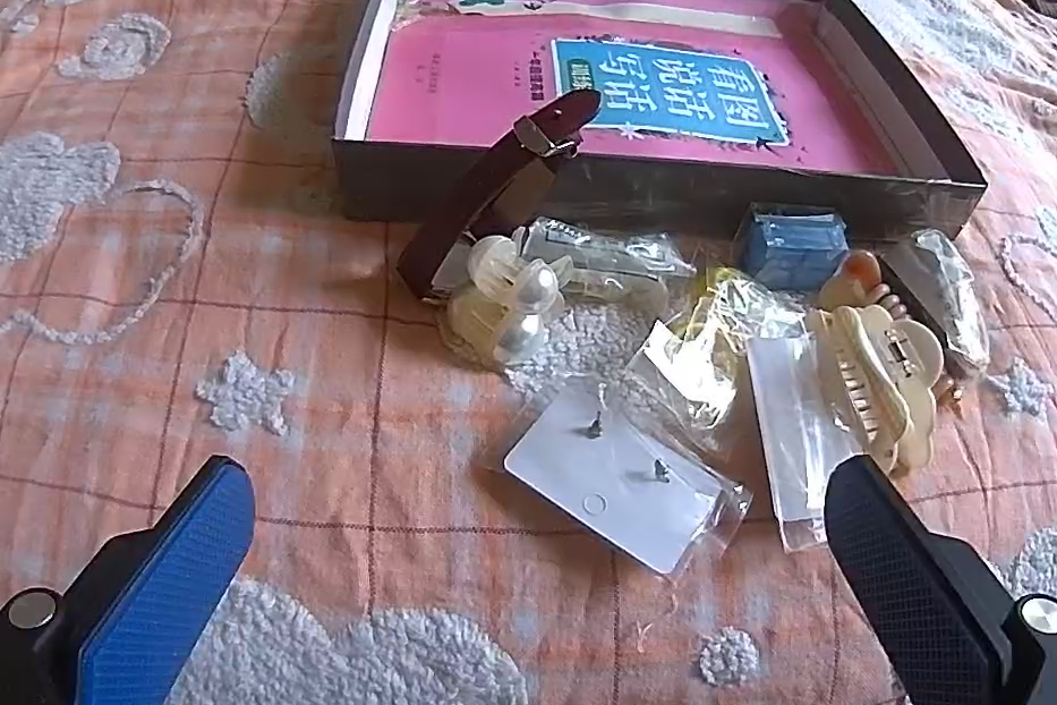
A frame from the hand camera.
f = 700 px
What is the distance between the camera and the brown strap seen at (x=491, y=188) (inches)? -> around 9.2 in
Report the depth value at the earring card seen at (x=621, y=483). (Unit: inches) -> around 8.4 in
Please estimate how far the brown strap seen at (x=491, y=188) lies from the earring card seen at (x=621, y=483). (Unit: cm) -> around 10.6 cm
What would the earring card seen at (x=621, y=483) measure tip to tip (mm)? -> around 66 mm
